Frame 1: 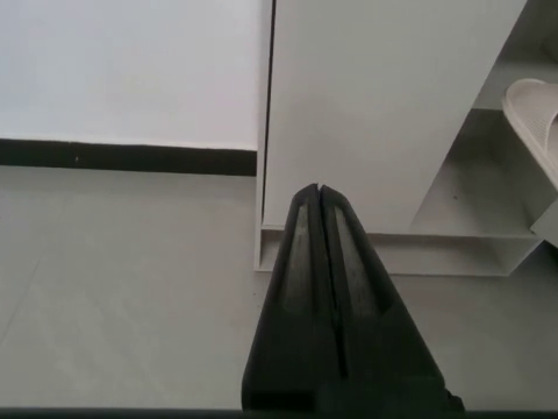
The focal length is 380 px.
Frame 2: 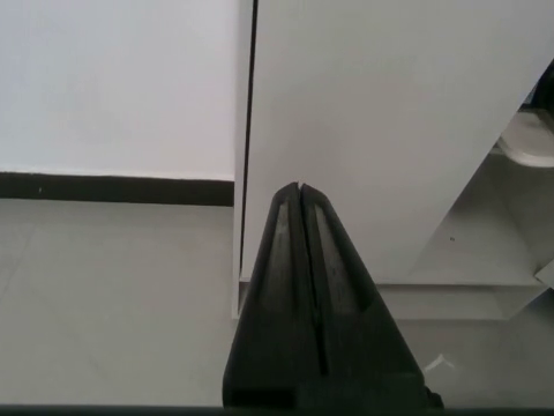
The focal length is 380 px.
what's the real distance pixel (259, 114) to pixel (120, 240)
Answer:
45.7 centimeters
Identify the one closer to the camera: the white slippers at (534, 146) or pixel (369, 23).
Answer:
Pixel (369, 23)
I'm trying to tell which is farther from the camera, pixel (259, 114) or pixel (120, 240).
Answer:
Pixel (120, 240)
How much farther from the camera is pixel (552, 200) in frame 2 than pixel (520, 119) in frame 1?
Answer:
16.1 centimeters
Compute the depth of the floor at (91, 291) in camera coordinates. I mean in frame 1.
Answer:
62.9 centimeters
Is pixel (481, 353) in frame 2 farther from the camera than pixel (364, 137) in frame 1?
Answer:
Yep
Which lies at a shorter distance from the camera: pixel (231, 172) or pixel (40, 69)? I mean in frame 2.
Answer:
Pixel (40, 69)
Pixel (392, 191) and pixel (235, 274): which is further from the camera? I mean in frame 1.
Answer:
Pixel (235, 274)
